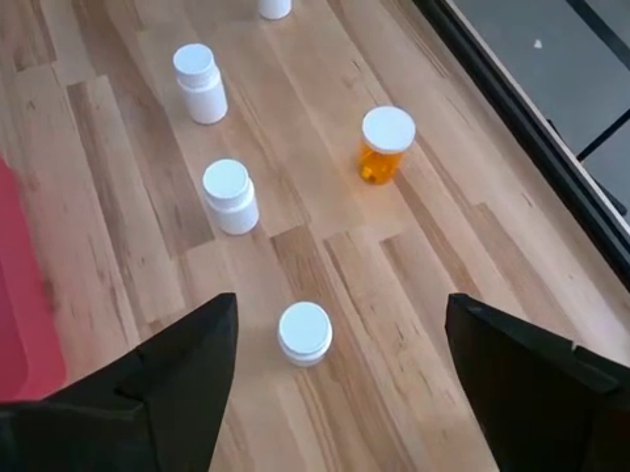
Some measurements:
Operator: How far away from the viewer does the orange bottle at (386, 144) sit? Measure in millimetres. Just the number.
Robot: 354
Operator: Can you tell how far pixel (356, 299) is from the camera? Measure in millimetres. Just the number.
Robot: 371
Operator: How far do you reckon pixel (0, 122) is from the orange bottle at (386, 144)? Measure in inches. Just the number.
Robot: 15.4
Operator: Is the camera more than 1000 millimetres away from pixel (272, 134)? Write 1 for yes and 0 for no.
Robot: 0
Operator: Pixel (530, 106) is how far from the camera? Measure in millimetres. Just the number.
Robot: 442
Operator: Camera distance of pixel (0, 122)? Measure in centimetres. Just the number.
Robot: 42.7
